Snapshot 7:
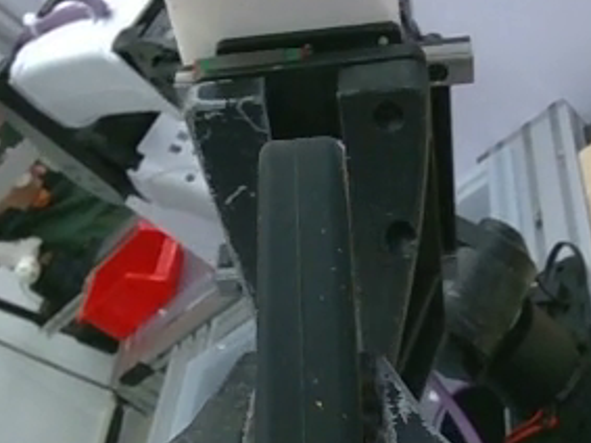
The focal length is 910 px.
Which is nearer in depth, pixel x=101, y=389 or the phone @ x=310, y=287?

The nearer one is the phone @ x=310, y=287.

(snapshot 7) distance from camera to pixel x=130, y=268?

The depth is 1439 mm.

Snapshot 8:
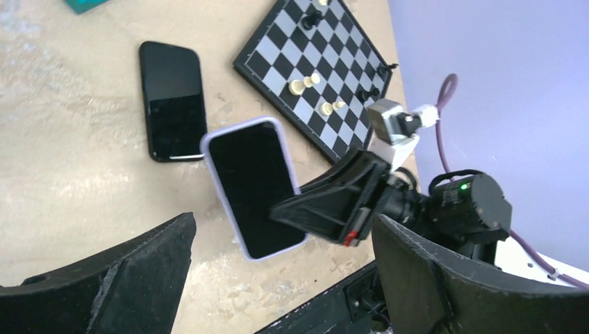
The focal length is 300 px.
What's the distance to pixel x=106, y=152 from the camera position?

331 mm, roughly.

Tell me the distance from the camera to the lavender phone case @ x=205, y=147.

I'd estimate 266 mm.

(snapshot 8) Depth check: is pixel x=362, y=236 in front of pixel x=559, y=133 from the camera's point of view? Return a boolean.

True

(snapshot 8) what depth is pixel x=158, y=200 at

I'd estimate 363 mm.

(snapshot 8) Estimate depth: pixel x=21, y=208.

Estimated at 281 mm.

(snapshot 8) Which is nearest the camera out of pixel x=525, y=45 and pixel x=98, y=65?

Pixel x=98, y=65, by the look of it.

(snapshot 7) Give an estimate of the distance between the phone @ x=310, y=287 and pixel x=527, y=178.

Around 706 mm, point to point.

